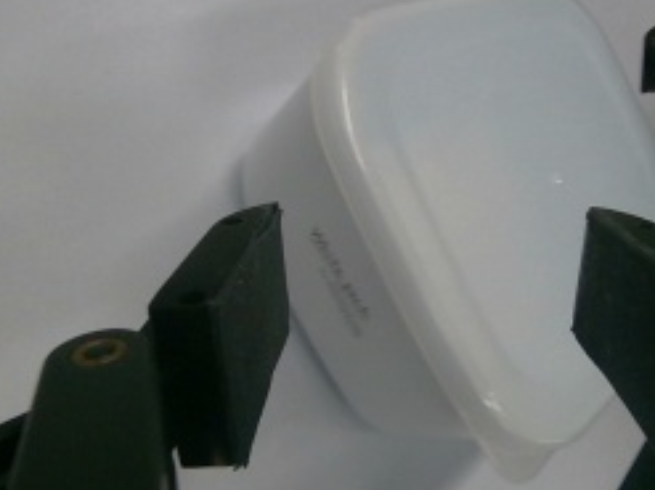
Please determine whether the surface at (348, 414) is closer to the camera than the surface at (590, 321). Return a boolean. false
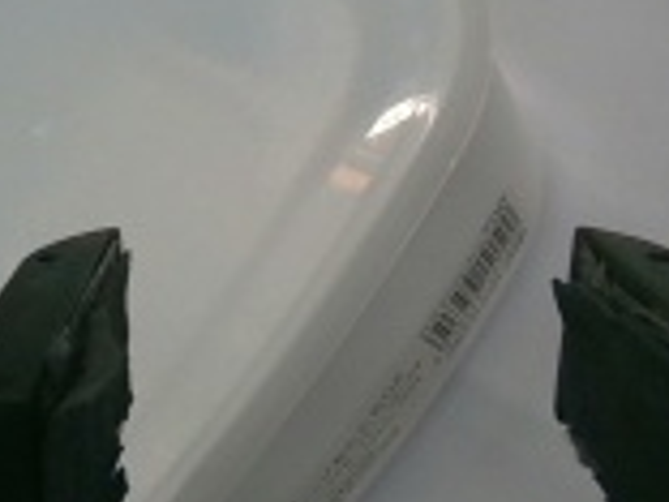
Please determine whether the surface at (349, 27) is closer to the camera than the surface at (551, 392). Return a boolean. true
